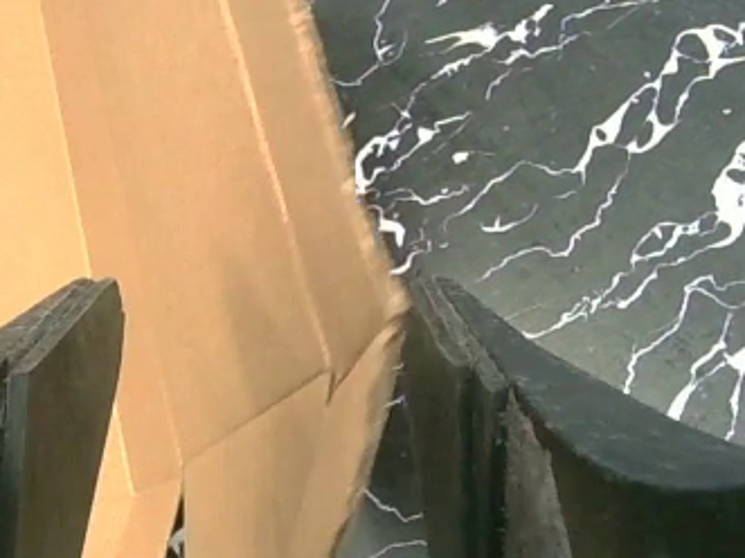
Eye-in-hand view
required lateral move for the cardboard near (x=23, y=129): left
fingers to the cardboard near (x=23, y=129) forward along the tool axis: 22 centimeters
